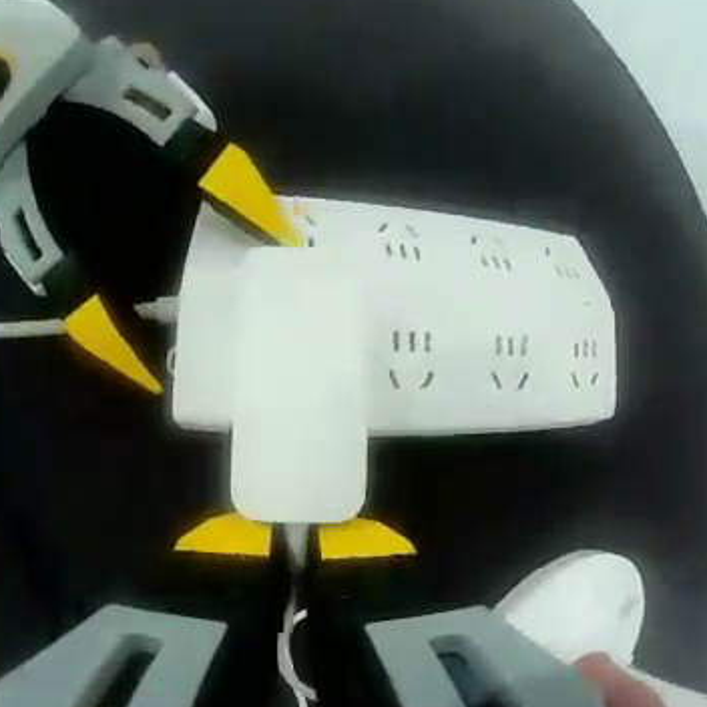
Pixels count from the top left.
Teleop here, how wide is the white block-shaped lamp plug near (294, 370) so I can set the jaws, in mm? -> about 32mm
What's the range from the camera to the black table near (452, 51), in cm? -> about 26.3cm
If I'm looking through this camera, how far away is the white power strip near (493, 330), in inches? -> about 6.4in
